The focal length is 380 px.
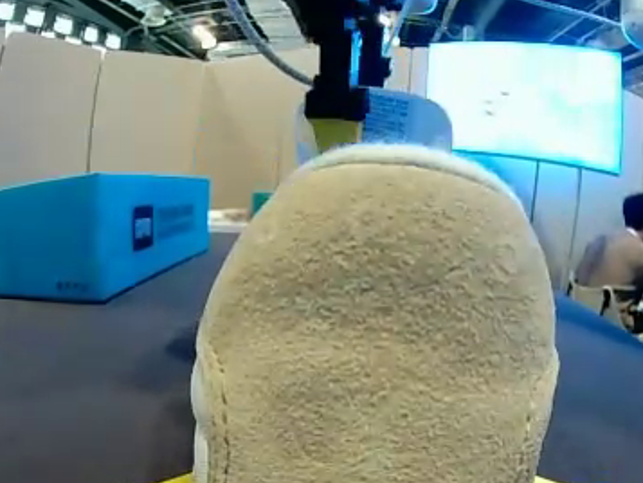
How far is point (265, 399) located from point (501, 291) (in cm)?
5.0

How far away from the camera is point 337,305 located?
6.9cm

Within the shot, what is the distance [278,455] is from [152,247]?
18.92 inches

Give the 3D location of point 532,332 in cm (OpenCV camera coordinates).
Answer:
(4.2, 1.7, 6.7)

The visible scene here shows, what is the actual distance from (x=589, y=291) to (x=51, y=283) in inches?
81.06

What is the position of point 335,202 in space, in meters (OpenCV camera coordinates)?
(0.003, -0.007, 0.071)

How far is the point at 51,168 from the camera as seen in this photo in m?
2.00

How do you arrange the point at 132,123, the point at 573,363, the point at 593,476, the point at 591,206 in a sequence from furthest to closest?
the point at 132,123 → the point at 591,206 → the point at 573,363 → the point at 593,476

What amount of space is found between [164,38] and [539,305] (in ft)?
20.06

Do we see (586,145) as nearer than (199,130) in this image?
Yes

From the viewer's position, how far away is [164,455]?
148 mm

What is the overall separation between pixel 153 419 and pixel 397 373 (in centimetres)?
16.9

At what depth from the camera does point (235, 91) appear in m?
2.59

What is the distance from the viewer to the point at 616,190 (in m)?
1.76

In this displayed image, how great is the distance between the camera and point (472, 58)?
177.6cm

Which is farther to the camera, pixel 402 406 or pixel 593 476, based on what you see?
pixel 593 476

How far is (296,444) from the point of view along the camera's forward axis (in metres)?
0.06

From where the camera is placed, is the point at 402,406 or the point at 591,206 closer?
the point at 402,406

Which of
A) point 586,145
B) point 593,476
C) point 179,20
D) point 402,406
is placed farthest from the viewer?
point 179,20

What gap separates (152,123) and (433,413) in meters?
2.83

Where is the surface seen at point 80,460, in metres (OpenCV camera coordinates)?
(-0.120, 0.094, 0.132)

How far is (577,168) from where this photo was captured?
5.043 ft

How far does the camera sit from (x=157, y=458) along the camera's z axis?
0.14m
